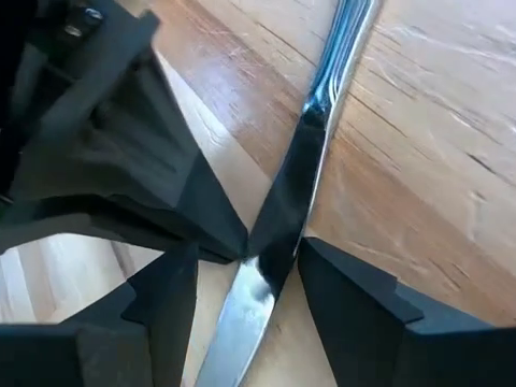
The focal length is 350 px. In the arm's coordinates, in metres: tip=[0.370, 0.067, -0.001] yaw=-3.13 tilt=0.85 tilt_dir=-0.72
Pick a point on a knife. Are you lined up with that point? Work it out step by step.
Knife: pixel (285, 215)
Spot straight below the gripper: (272, 255)
Offset right in the image ~ 0.005 m
Offset up in the image ~ 0.013 m
Image right, in the arm's axes = (cos(yaw), sin(yaw)) = (cos(-3.13), sin(-3.13)) = (-1.000, -0.012)
Image up, in the arm's axes = (-sin(yaw), cos(yaw)) = (0.012, -1.000)
Move = offset right * image right + offset up * image up = 0.005 * (-1.000, -0.012) + 0.013 * (0.012, -1.000) = (-0.005, -0.013) m
Target = tip + move = (0.370, 0.067) + (-0.005, -0.013) = (0.365, 0.054) m
Distance to move = sqrt((-0.005)**2 + (-0.013)**2) = 0.014 m
Lined up (within 0.02 m)? 0.014 < 0.02, so yes
